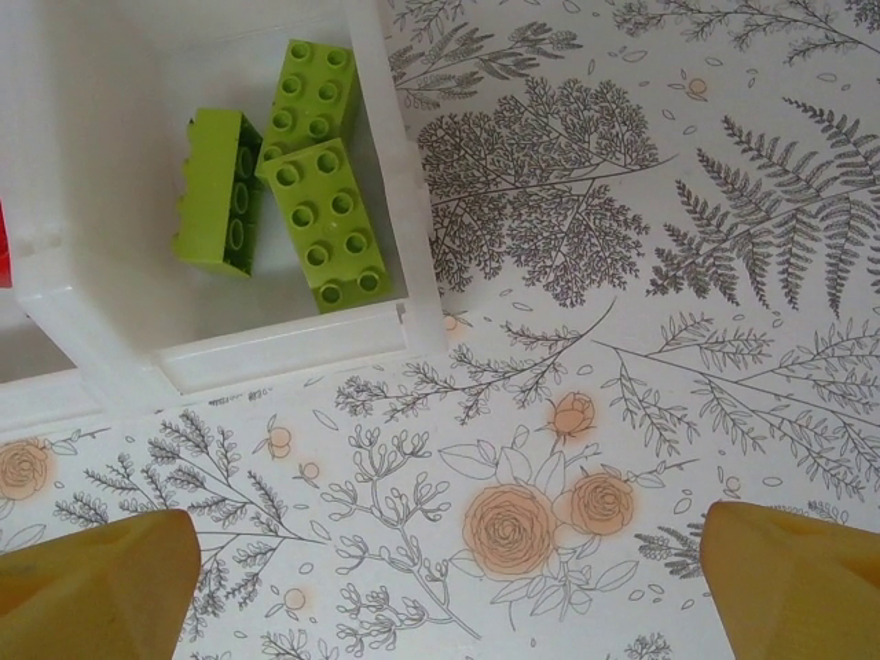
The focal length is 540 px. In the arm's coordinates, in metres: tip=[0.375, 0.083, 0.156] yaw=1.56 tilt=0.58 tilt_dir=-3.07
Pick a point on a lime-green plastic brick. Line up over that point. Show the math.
Lime-green plastic brick: at (312, 182)
Going straight down, the gripper lands at: (465, 458)
Offset right in the image: about -0.056 m
Offset up in the image: about 0.108 m
Image right, in the arm's axes = (cos(yaw), sin(yaw)) = (cos(1.56), sin(1.56)) = (0.011, 1.000)
Image up, in the arm's axes = (-sin(yaw), cos(yaw)) = (-1.000, 0.011)
Move = offset right * image right + offset up * image up = -0.056 * (0.011, 1.000) + 0.108 * (-1.000, 0.011) = (-0.109, -0.055) m
New position = tip + move = (0.375, 0.083) + (-0.109, -0.055) = (0.266, 0.028) m
Distance to move = sqrt((-0.109)^2 + (-0.055)^2) = 0.122 m
Lined up to begin with (within 0.02 m)? 0.122 >= 0.02, so no
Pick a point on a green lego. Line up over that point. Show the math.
Green lego: at (215, 239)
Going straight down, the gripper lands at: (465, 458)
Offset right in the image: about -0.096 m
Offset up in the image: about 0.089 m
Image right, in the arm's axes = (cos(yaw), sin(yaw)) = (cos(1.56), sin(1.56)) = (0.011, 1.000)
Image up, in the arm's axes = (-sin(yaw), cos(yaw)) = (-1.000, 0.011)
Move = offset right * image right + offset up * image up = -0.096 * (0.011, 1.000) + 0.089 * (-1.000, 0.011) = (-0.090, -0.095) m
New position = tip + move = (0.375, 0.083) + (-0.090, -0.095) = (0.285, -0.012) m
Distance to move = sqrt((-0.090)^2 + (-0.095)^2) = 0.131 m
Lined up to begin with (within 0.02 m)? 0.131 >= 0.02, so no
